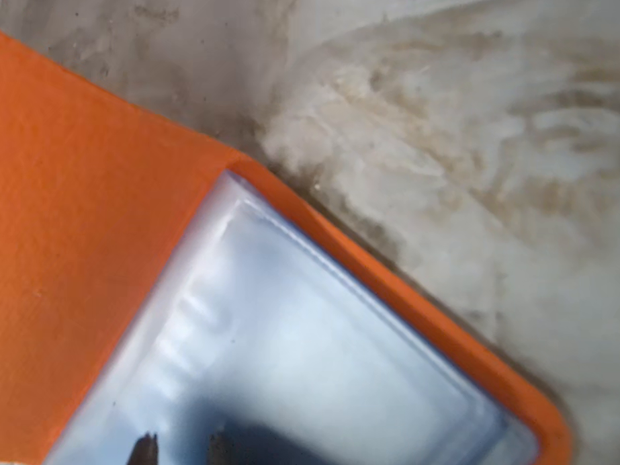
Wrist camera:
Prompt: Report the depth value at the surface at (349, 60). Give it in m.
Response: Roughly 0.099m.

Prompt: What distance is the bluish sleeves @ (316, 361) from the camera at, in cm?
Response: Roughly 8.9cm.

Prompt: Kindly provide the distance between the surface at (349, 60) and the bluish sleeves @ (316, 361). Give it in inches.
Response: Roughly 2.3in.

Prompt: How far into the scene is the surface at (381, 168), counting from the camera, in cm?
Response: Roughly 9.6cm.

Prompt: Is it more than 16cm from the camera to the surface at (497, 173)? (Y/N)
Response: N.

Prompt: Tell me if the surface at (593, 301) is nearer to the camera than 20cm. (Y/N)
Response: Y.

